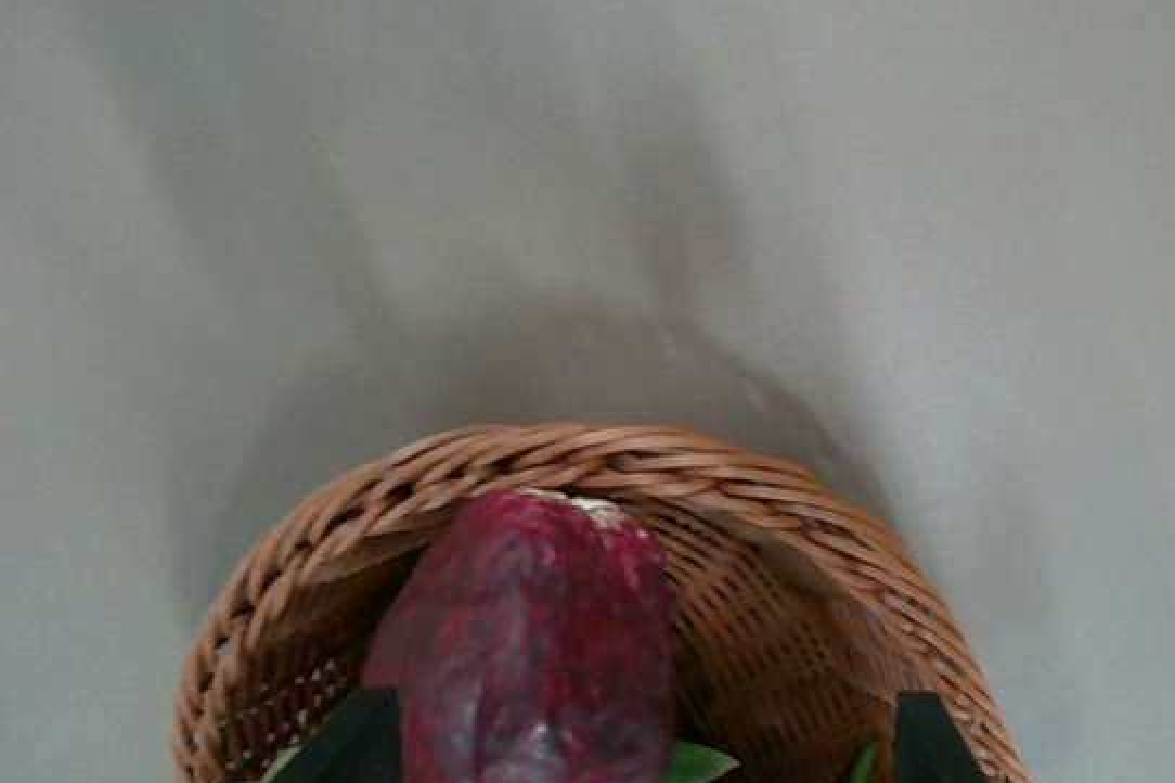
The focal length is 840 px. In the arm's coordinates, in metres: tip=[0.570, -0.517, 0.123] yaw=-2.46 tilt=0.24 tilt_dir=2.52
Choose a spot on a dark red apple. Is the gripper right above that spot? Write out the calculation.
Dark red apple: at (532, 673)
Spot straight below the gripper: (646, 597)
Gap right in the image ~ -0.026 m
Gap up in the image ~ -0.001 m
Image right, in the arm's axes = (cos(yaw), sin(yaw)) = (cos(-2.46), sin(-2.46)) = (-0.777, -0.630)
Image up, in the arm's axes = (-sin(yaw), cos(yaw)) = (0.630, -0.777)
Move = gap right * image right + gap up * image up = -0.026 * (-0.777, -0.630) + (-0.001) * (0.630, -0.777) = (0.020, 0.017) m
Target = tip + move = (0.570, -0.517) + (0.020, 0.017) = (0.590, -0.500) m
Distance to move = sqrt(0.020**2 + 0.017**2) = 0.026 m
Lined up (within 0.02 m)? 0.026 >= 0.02, so no
